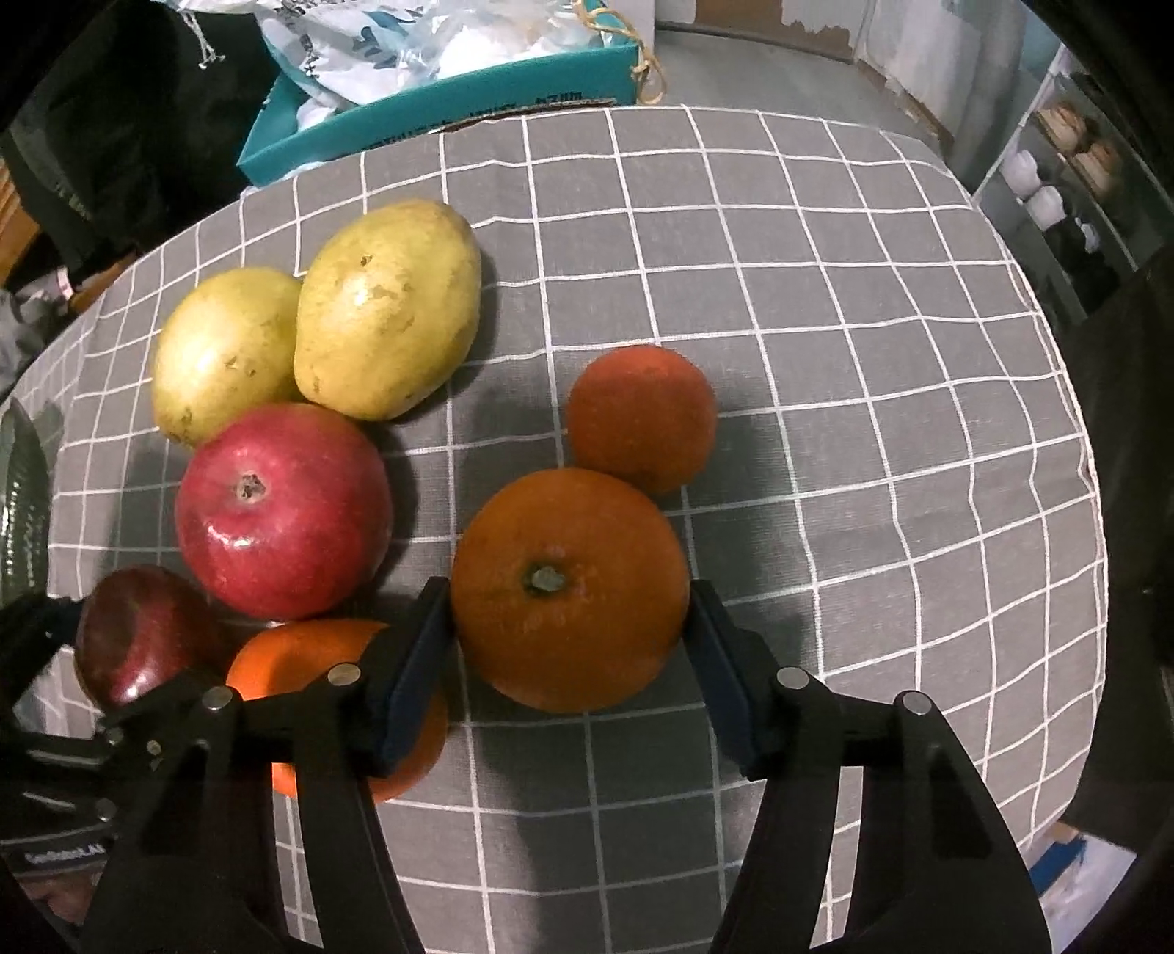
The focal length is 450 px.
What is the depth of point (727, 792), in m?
0.116
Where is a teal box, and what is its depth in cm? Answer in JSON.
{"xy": [441, 96], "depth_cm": 24.7}
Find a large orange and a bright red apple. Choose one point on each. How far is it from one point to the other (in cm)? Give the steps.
Large orange: pixel (569, 588), depth: about 9.1 cm
Bright red apple: pixel (283, 511), depth: about 10.0 cm
Difference in the image plane: about 7.5 cm
Depth difference = 10.0 - 9.1 = 0.9 cm
Distance = sqrt(difference in the image plane^2 + depth difference^2) = sqrt(7.5^2 + 0.9^2) = 7.6 cm
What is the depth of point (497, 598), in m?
0.094
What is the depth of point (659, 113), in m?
0.165
